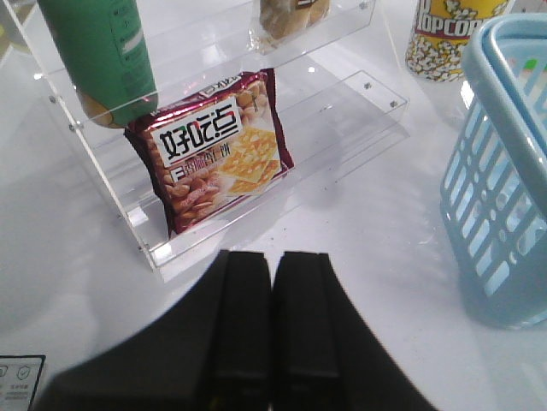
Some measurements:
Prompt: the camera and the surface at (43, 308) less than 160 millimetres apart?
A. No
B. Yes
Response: A

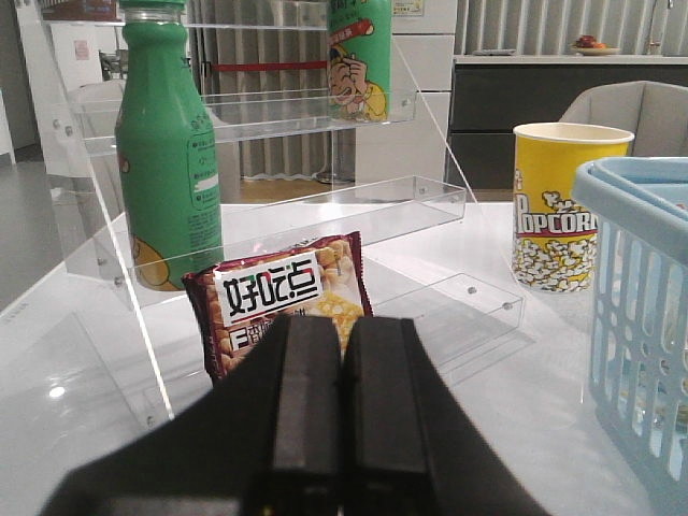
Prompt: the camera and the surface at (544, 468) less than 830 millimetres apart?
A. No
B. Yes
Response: B

